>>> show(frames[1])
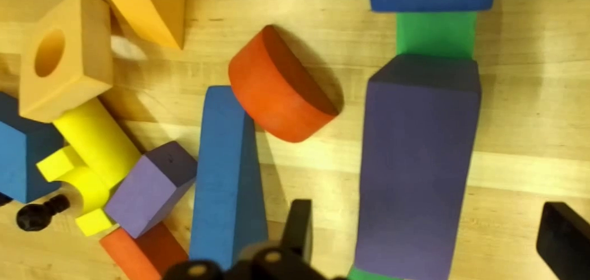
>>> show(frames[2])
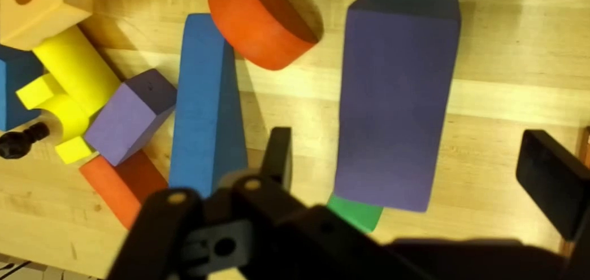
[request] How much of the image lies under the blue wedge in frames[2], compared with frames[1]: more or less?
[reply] more
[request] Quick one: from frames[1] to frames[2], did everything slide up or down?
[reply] up
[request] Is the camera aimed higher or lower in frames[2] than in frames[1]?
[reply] lower
